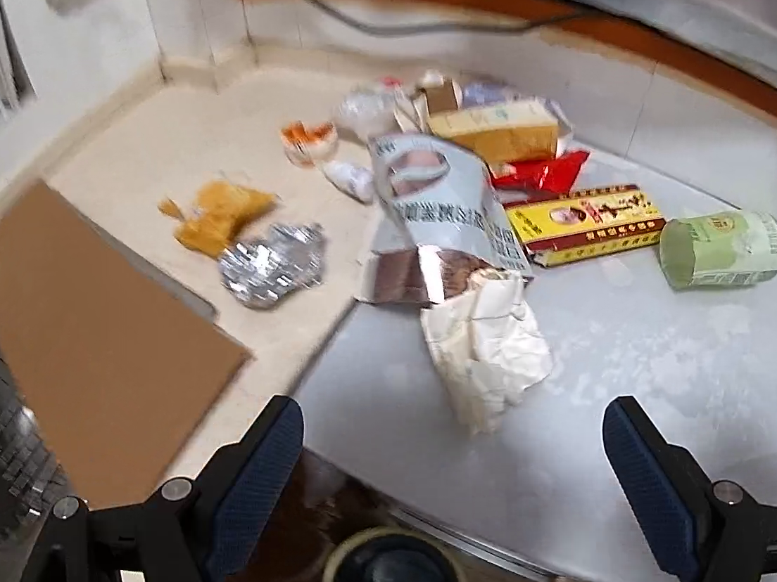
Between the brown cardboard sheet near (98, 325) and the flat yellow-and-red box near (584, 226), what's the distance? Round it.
Approx. 0.38 meters.
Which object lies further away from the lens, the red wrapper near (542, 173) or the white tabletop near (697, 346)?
The red wrapper.
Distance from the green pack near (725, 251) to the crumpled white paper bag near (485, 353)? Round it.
Approx. 0.19 meters.
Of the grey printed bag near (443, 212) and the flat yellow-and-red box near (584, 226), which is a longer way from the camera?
The flat yellow-and-red box.
